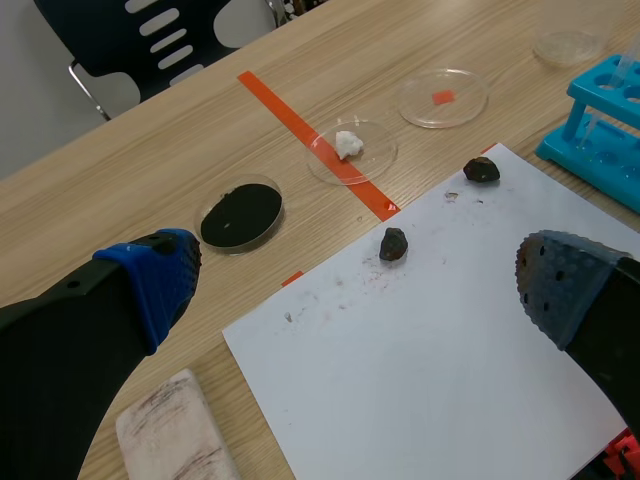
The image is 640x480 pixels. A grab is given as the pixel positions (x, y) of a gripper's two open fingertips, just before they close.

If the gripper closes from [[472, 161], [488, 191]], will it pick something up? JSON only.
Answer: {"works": true}

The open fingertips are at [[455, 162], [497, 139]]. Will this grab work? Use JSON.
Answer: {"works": false, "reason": "misses"}

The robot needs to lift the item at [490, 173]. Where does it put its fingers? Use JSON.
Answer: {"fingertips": [[463, 154], [500, 199]]}

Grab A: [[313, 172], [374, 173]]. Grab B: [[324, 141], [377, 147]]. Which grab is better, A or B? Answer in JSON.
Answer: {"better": "B", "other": "misses"}

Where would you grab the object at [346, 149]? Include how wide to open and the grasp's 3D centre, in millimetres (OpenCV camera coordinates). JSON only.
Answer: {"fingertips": [[328, 151], [373, 143]], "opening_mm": 47, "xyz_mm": [28, -100, 397]}

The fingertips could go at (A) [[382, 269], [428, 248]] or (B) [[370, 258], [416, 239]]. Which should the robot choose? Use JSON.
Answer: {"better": "B", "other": "slips"}

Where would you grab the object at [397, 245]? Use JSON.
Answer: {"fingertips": [[371, 242], [419, 254]]}

